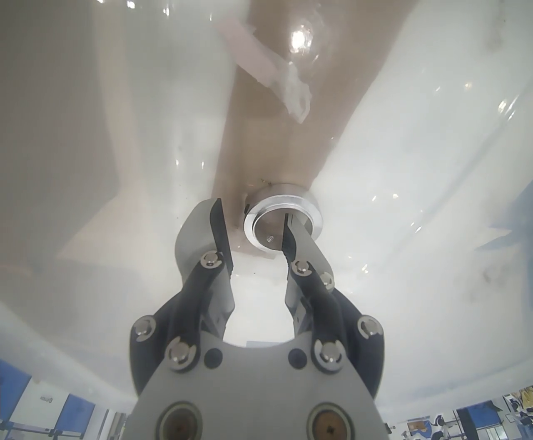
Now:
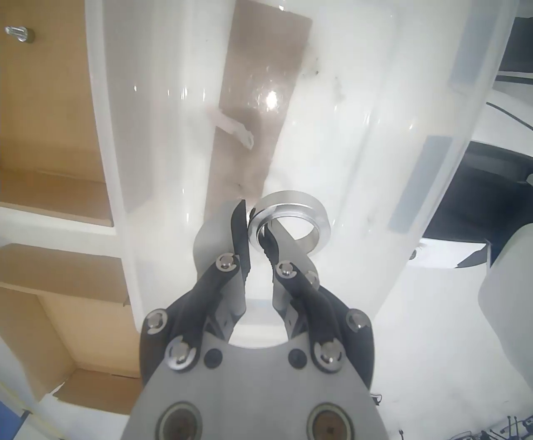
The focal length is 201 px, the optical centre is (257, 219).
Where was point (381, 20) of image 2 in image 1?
out of view
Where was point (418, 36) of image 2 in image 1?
out of view
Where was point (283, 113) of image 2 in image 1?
[382, 49]
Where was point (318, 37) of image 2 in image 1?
out of view
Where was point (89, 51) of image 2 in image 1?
out of view
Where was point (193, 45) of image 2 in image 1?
out of view
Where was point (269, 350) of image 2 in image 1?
on the gripper
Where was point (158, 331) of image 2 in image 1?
on the gripper
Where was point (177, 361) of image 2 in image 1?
on the gripper
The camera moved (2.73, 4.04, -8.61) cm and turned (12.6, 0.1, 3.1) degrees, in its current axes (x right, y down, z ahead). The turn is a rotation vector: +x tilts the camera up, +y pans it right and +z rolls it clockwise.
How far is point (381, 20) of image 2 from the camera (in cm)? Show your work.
In image 1: out of view, so can't triangulate
Depth ≈ 14.8 cm
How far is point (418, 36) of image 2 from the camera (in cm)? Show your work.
In image 1: out of view, so can't triangulate
Depth ≈ 15.1 cm
